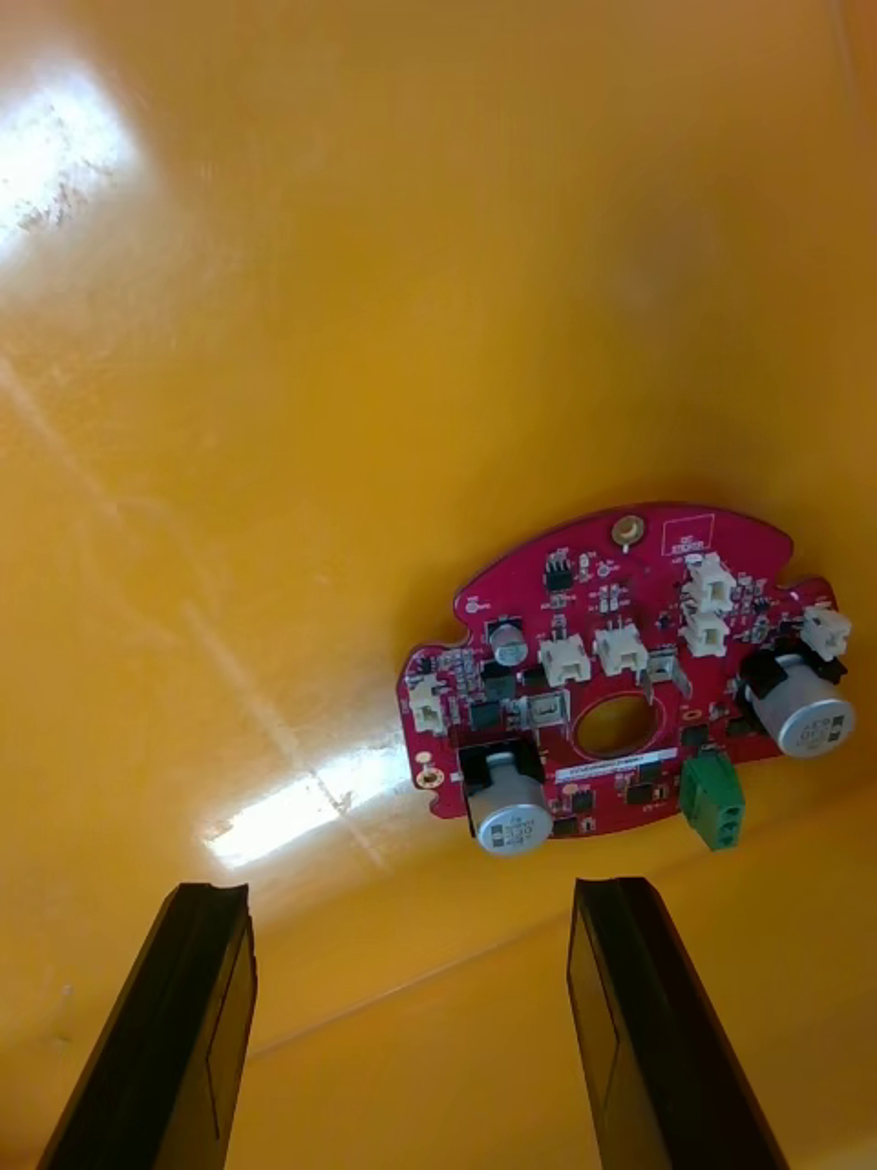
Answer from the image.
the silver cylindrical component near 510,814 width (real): 1.5 centimetres
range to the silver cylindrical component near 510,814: 14.0 centimetres
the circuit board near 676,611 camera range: 14.0 centimetres
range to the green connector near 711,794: 15.6 centimetres
